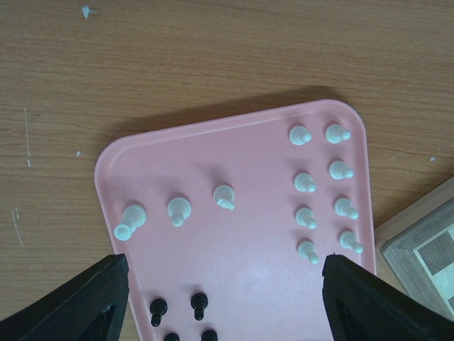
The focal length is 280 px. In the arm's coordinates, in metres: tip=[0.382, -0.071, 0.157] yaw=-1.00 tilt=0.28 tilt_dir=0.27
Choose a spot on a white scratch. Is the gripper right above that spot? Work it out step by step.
White scratch: pixel (29, 161)
Where the gripper would land: (212, 184)
Gap right in the picture ≈ -0.148 m
Gap up in the picture ≈ 0.021 m
Picture right, in the arm's axes = (cos(yaw), sin(yaw)) = (cos(-1.00), sin(-1.00)) = (0.540, -0.841)
Picture up, in the arm's axes = (-sin(yaw), cos(yaw)) = (0.841, 0.540)
Move = gap right * picture right + gap up * picture up = -0.148 * (0.540, -0.841) + 0.021 * (0.841, 0.540) = (-0.062, 0.136) m
Goal = tip + move = (0.382, -0.071) + (-0.062, 0.136) = (0.320, 0.065) m
Distance to move = sqrt((-0.062)^2 + 0.136^2) = 0.149 m
Lined up (within 0.02 m)? 0.149 >= 0.02, so no
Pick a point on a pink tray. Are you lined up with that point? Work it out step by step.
Pink tray: pixel (237, 256)
Where the gripper would land: (212, 184)
Gap right in the picture ≈ 0.022 m
Gap up in the picture ≈ -0.066 m
Picture right, in the arm's axes = (cos(yaw), sin(yaw)) = (cos(-1.00), sin(-1.00)) = (0.540, -0.841)
Picture up, in the arm's axes = (-sin(yaw), cos(yaw)) = (0.841, 0.540)
Move = gap right * picture right + gap up * picture up = 0.022 * (0.540, -0.841) + (-0.066) * (0.841, 0.540) = (-0.044, -0.054) m
Goal = tip + move = (0.382, -0.071) + (-0.044, -0.054) = (0.338, -0.125) m
Distance to move = sqrt((-0.044)^2 + (-0.054)^2) = 0.070 m
Lined up (within 0.02 m)? 0.070 >= 0.02, so no
